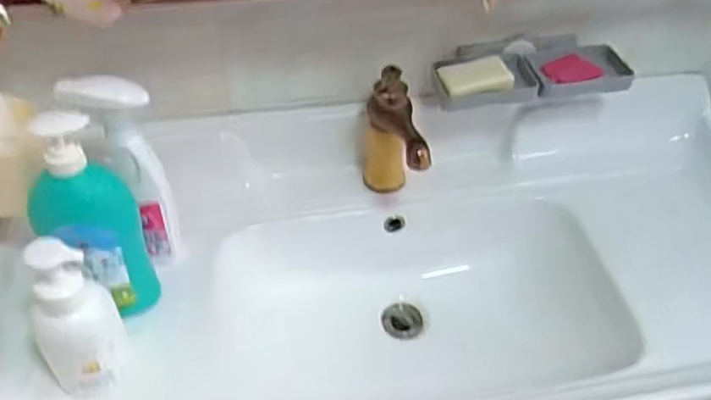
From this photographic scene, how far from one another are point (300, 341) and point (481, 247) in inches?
11.52

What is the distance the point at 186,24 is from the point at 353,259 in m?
0.407

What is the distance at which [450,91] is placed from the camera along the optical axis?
0.853 meters

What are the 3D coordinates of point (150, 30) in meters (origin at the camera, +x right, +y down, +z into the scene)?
(-0.282, -0.232, 0.885)

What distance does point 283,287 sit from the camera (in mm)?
923

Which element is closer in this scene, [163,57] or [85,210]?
[85,210]

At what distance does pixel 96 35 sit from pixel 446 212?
54.4 cm

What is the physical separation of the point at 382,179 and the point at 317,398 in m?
0.328

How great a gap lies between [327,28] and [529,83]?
0.285 meters

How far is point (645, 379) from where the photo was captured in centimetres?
75.7

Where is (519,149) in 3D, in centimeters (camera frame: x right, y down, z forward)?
(25.4, -7.8, 99.8)

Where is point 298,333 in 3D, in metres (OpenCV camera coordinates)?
(-0.082, 0.192, 0.928)

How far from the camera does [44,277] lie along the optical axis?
596 mm

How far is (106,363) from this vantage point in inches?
26.03

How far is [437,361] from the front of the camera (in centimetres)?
93.0

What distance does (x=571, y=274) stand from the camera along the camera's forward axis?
2.805 feet

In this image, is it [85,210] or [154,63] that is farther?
[154,63]

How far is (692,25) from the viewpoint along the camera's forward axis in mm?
967

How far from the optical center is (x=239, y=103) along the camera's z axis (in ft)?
2.899

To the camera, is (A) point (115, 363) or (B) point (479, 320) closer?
(A) point (115, 363)

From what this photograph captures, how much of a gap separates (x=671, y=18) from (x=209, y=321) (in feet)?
2.691
